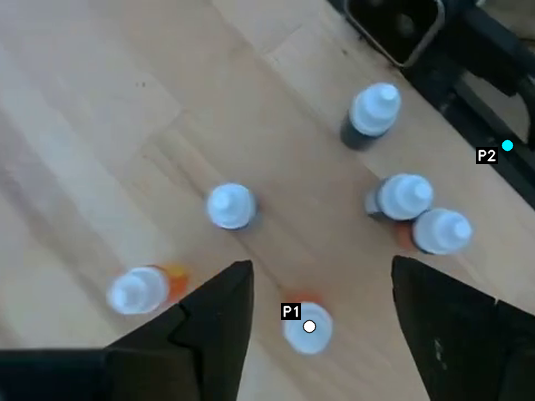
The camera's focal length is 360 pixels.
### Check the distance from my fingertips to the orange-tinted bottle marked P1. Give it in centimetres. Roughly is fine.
3cm

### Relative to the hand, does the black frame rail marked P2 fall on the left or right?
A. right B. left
A. right

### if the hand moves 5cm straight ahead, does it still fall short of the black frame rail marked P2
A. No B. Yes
B. Yes

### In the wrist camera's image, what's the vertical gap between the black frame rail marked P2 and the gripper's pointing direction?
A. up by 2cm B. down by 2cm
A. up by 2cm

